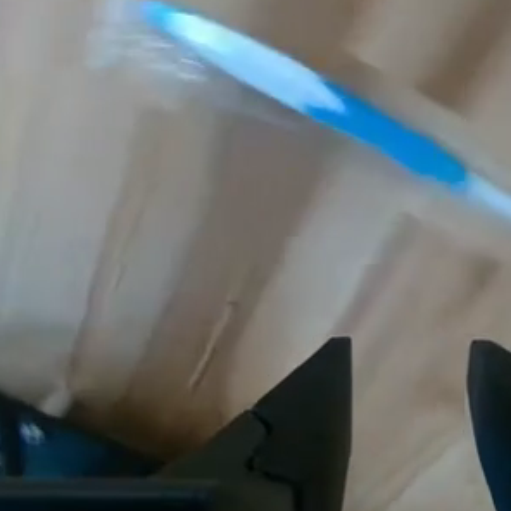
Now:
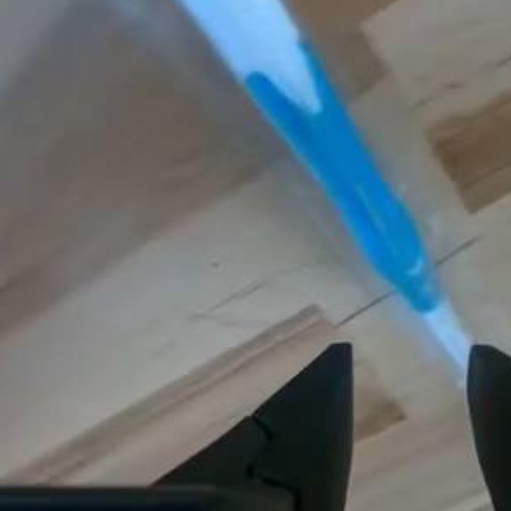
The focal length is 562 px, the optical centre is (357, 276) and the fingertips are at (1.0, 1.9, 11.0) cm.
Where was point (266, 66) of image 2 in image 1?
[305, 97]
